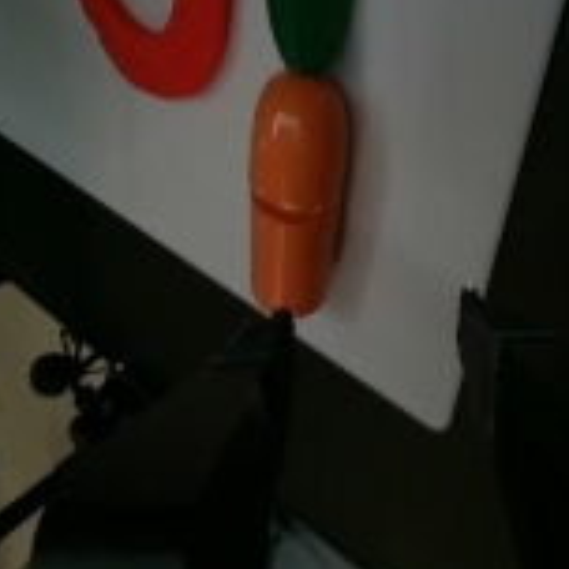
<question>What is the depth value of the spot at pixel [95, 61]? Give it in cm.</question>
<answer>About 33.0 centimetres from the camera.</answer>
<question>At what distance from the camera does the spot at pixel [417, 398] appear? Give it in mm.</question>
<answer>Its depth is about 272 millimetres.</answer>
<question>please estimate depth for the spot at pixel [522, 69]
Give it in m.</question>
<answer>0.190 metres.</answer>
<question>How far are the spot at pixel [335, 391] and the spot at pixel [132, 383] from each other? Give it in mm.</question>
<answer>Around 185 millimetres, point to point.</answer>
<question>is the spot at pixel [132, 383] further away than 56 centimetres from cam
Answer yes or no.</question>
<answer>No</answer>
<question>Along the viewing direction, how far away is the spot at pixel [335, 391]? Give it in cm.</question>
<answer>Estimated at 30.6 centimetres.</answer>
